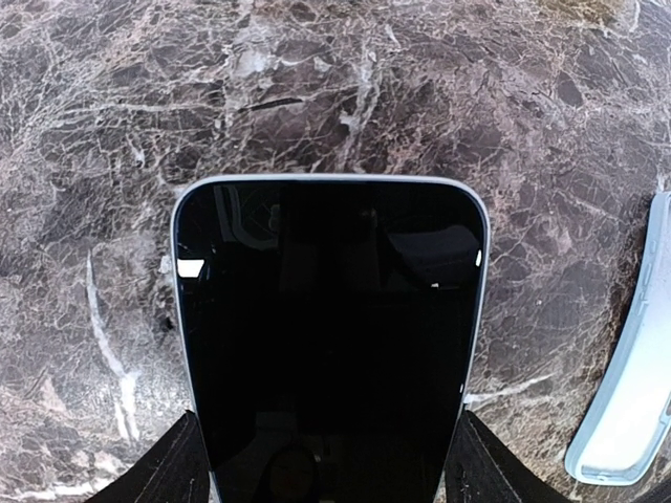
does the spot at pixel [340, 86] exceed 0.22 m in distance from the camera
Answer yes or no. no
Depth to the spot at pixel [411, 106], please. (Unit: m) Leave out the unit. 0.117
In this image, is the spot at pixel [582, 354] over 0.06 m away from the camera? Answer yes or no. yes
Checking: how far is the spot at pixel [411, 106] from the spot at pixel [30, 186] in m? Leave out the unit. 0.148
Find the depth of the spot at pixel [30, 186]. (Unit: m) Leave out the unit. 0.106
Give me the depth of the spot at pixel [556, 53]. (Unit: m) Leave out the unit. 0.123
